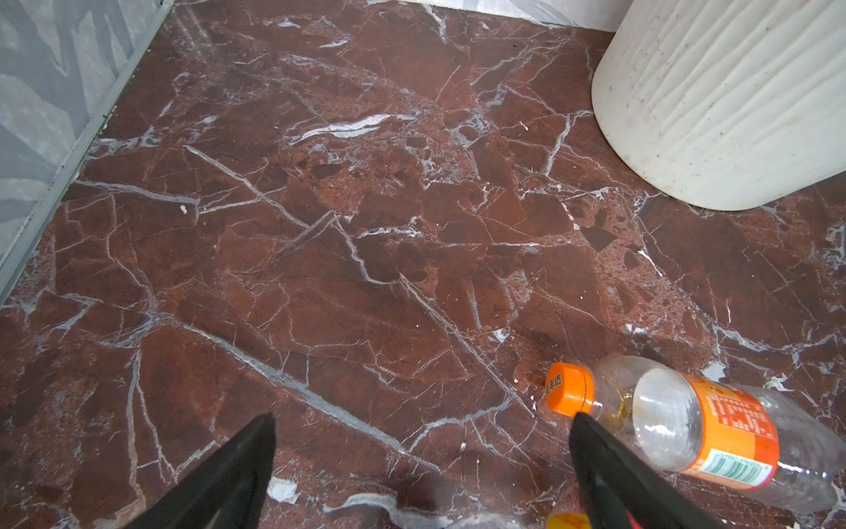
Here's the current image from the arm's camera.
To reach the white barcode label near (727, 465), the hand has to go right.
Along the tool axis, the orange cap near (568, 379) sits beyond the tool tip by 0.074 m.
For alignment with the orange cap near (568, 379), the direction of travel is right.
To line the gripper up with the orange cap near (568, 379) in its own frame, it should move 0.094 m right and 0.057 m down.
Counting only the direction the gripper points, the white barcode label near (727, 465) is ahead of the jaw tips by 0.037 m.
